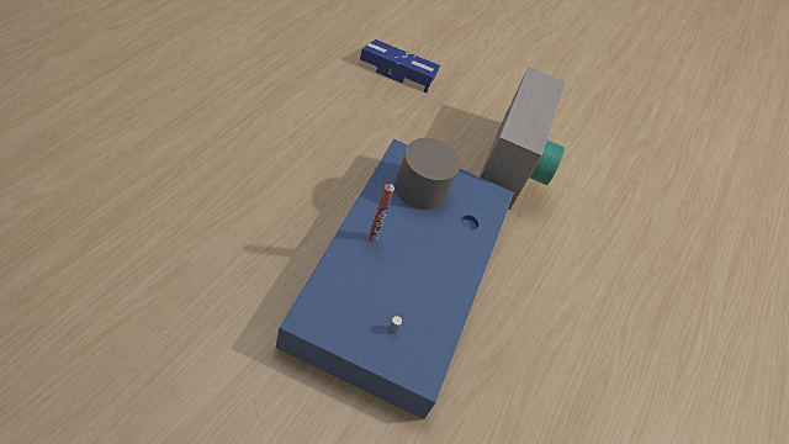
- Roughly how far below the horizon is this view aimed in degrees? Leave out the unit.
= 50
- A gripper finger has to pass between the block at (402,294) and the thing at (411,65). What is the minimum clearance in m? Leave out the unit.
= 0.11
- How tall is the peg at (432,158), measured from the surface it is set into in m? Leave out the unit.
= 0.04
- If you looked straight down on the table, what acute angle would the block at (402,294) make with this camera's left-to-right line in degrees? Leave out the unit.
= 68
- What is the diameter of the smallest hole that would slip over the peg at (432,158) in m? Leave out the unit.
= 0.05
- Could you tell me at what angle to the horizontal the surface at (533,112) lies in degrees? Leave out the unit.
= 0
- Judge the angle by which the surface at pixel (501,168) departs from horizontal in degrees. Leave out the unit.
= 90
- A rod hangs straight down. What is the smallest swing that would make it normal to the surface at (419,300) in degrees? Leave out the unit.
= 0
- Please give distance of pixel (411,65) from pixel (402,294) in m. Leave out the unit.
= 0.29
